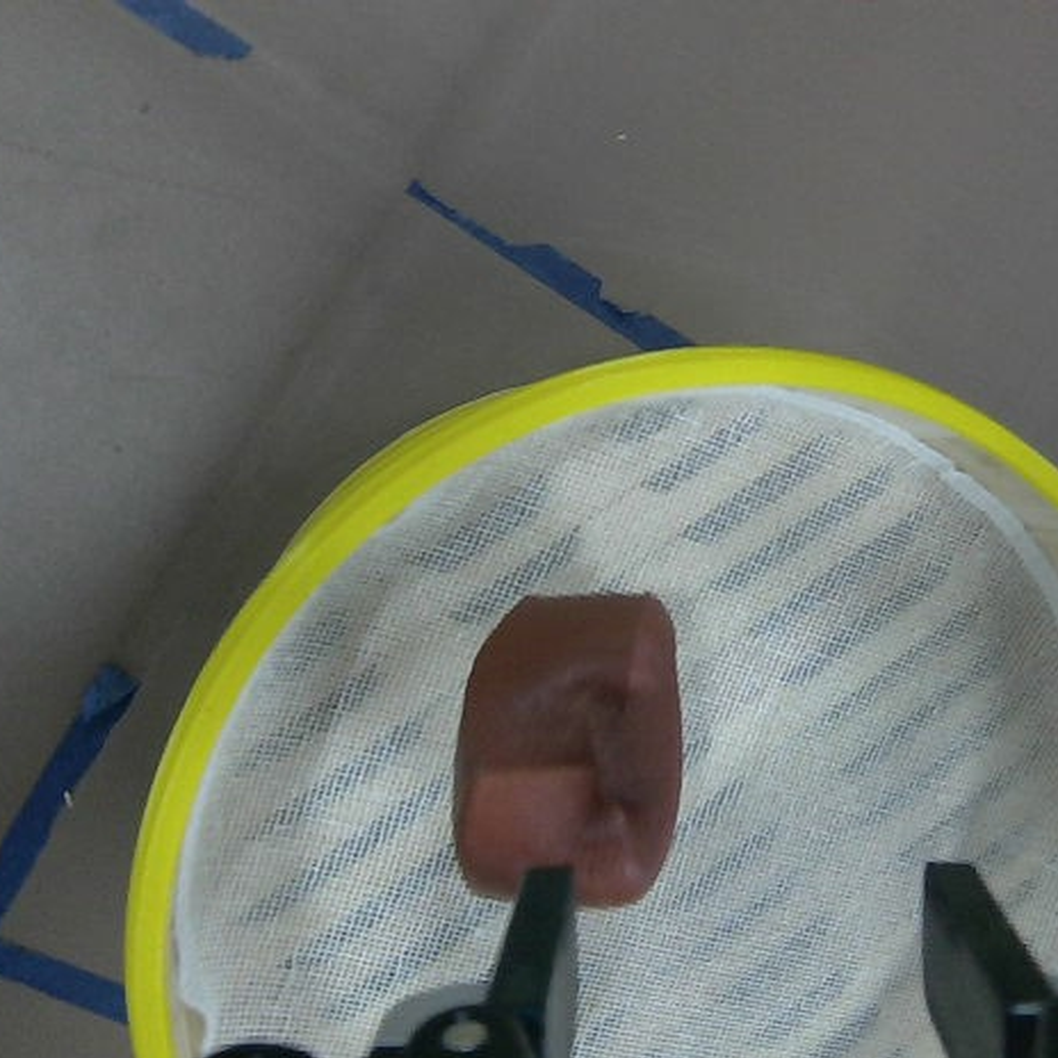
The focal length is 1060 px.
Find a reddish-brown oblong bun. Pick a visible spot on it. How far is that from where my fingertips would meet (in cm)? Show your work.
Where the fingertips would meet: pixel (747, 930), depth ≈ 16.0 cm
Reddish-brown oblong bun: pixel (571, 742), depth ≈ 20.8 cm
Forward = object depth − fingertip depth = 20.8 − 16.0 = 4.8 cm
Right of the fingertips ≈ -3.1 cm
Down from the fingertips ≈ -2.0 cm
Total distance = √(forward² + right² + down²) = √(4.8² + (-3.1)² + (-2.0)²) = 6.1 cm
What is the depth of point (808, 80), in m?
0.321
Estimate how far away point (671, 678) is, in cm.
22.5
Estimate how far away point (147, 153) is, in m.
0.275
